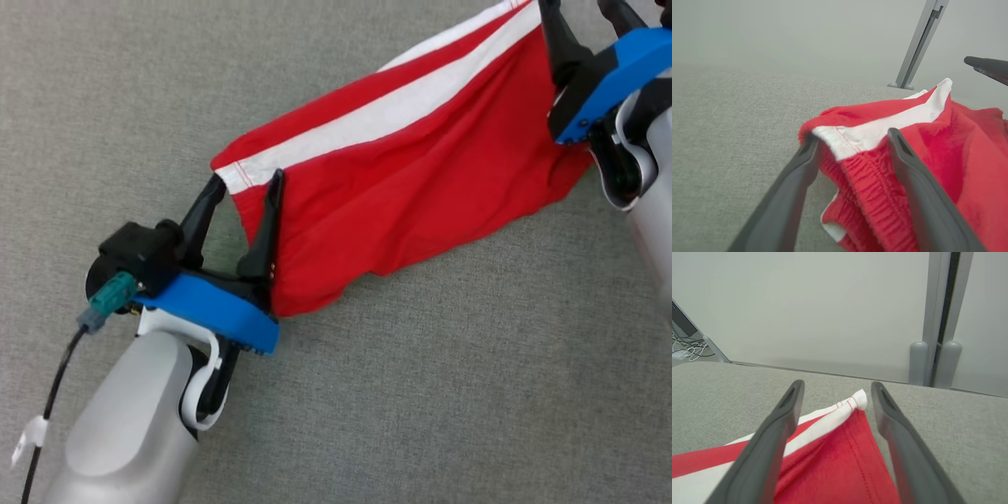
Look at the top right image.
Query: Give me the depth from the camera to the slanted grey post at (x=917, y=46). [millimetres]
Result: approx. 539 mm
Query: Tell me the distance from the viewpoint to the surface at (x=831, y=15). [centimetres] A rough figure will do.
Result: approx. 48 cm
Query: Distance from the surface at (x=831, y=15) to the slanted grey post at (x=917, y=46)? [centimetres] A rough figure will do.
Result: approx. 29 cm
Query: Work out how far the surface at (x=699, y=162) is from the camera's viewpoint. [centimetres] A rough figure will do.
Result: approx. 15 cm
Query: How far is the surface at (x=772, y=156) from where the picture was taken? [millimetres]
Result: approx. 166 mm
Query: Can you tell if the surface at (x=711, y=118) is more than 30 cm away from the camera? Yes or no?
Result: no
